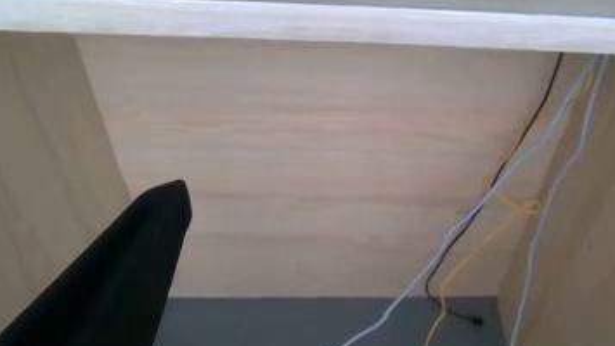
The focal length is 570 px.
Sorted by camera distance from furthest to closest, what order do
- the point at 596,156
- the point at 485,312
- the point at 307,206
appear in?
the point at 485,312
the point at 307,206
the point at 596,156

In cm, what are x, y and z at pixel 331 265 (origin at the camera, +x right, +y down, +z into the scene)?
(5.5, 19.7, 121.2)

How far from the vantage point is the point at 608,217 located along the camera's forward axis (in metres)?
0.80

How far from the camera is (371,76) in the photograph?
35.18 inches

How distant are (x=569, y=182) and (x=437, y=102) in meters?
0.26

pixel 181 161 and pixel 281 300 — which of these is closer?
pixel 181 161

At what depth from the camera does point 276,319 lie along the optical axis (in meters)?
1.26

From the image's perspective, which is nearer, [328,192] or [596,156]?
[596,156]

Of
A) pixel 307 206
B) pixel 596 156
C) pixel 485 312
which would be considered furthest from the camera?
pixel 485 312

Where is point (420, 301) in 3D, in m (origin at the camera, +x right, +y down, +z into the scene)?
(0.255, 0.291, 1.269)

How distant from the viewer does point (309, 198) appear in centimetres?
107.9

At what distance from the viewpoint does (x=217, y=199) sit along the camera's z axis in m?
1.08

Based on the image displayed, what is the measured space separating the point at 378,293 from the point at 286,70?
600 millimetres

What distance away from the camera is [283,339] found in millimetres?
1229

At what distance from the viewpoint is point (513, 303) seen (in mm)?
1150

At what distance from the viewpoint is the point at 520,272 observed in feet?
3.68

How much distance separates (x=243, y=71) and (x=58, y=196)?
0.31 m

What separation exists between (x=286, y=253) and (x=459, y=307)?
16.17 inches

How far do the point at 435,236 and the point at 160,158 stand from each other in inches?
21.00

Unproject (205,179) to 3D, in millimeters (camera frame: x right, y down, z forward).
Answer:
(-173, 14, 1050)

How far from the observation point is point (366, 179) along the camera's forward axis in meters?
1.04

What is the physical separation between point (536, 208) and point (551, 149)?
146 millimetres

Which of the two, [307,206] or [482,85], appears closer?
[482,85]
